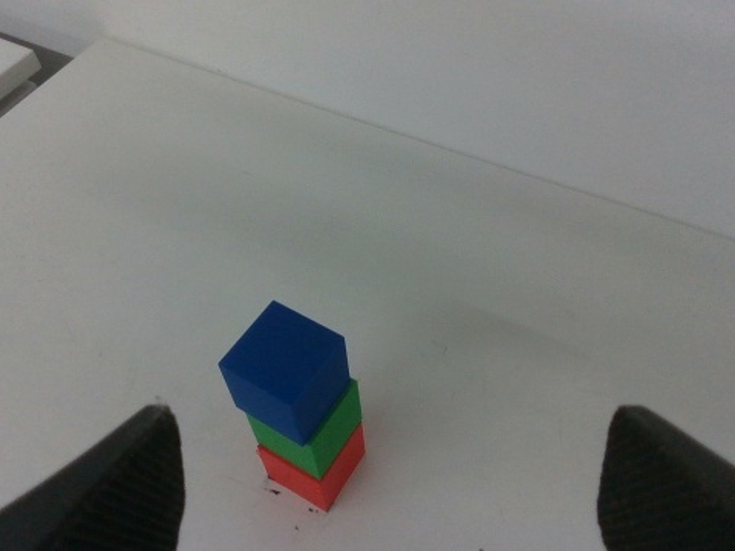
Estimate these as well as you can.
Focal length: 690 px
How far from the camera would you say the point at (74,150) is? Measure in m. A rough figure will do. Digits only.
0.69

depth from camera for the point at (552,380)
Measure in m. A rough figure will do. Digits only.
0.52

Estimate depth: the point at (636,61). Measure in m. A rough figure will do. Digits only.
0.52

Looking at this photo, what's the depth of the point at (322,241)? Measure in m. A rough figure will do. Digits only.
0.61

If you measured from the camera, would the point at (692,77) or the point at (204,117) be closer?
point at (692,77)

How far from the camera would you say the point at (473,361) is? Measure in m. A rough figure will do. Digits only.
0.53

